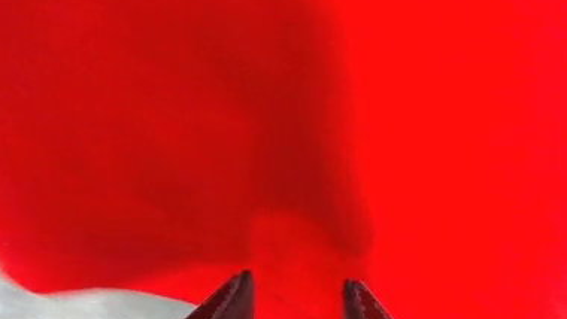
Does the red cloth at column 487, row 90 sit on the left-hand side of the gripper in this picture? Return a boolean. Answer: false
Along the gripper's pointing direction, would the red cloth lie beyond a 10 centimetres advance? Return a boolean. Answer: false
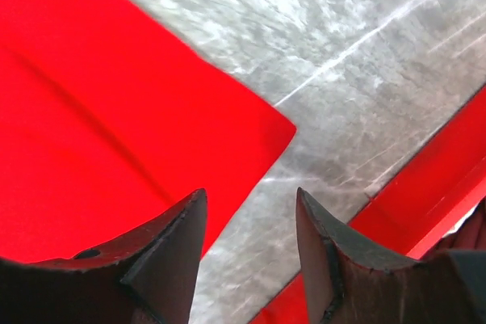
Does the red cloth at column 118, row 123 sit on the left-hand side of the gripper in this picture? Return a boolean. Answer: true
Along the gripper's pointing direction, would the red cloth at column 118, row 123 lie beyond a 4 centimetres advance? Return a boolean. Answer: true
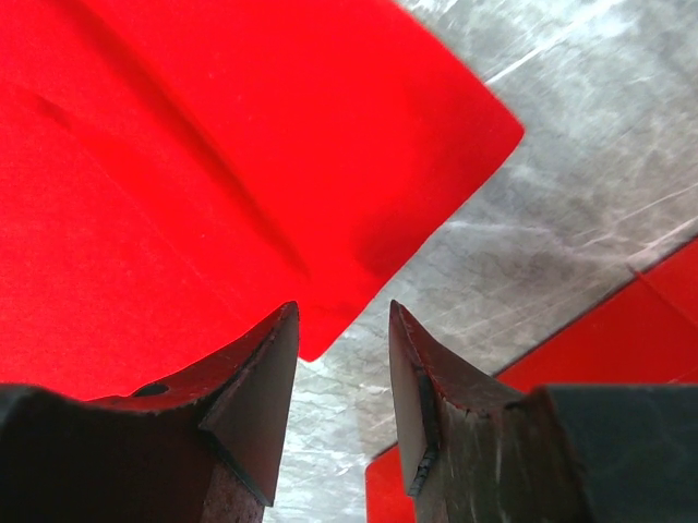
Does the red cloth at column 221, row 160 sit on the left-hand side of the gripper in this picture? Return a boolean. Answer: true
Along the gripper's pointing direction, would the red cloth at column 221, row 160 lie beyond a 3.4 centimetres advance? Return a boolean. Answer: true
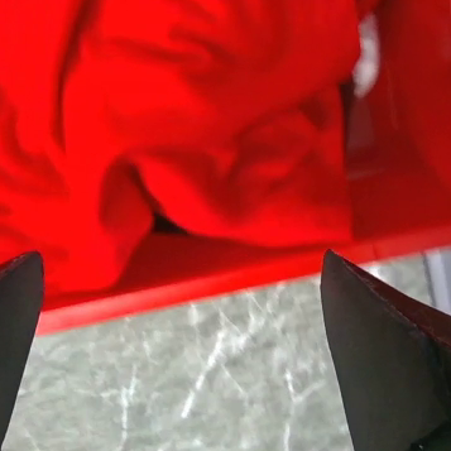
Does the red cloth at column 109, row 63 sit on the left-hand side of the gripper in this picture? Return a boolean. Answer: true
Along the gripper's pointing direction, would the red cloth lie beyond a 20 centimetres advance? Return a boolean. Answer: false
